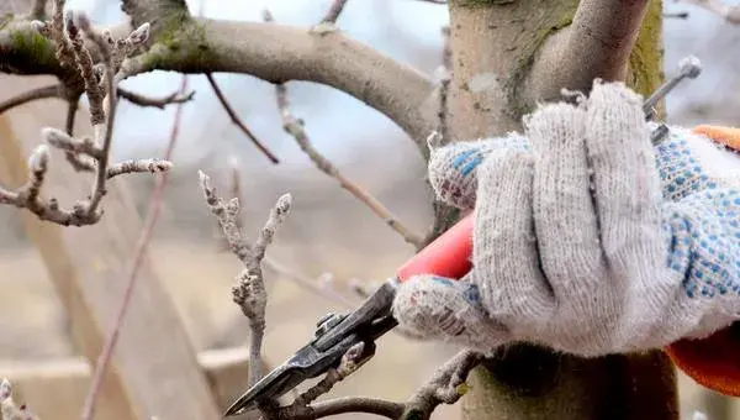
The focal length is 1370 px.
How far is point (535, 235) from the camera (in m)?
0.535
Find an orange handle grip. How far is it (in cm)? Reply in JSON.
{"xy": [444, 253], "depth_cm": 55.9}
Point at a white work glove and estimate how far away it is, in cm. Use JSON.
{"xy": [583, 237], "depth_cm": 52.9}
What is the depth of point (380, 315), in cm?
57.1
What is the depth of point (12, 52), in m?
0.776
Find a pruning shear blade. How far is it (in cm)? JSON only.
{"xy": [324, 348], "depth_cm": 57.8}
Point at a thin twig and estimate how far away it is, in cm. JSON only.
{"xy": [250, 263], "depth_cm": 61.3}
